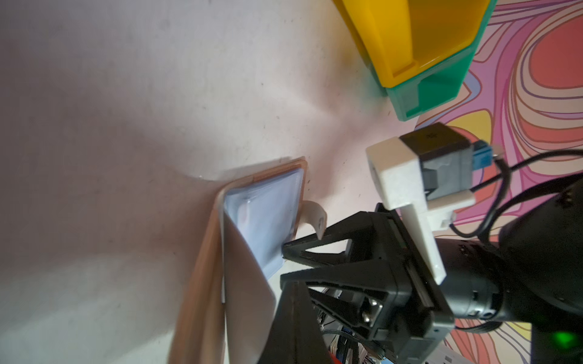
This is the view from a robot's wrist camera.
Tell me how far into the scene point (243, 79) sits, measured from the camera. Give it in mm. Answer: About 96 millimeters from the camera.
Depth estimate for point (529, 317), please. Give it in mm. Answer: I'd estimate 158 millimeters.
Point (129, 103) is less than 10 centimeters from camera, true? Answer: yes
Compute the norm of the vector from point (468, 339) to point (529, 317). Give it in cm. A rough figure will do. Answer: I get 58 centimeters.
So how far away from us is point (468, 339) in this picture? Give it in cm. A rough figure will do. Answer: 55 centimeters from the camera.
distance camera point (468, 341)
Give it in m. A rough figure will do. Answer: Looks like 0.55 meters.
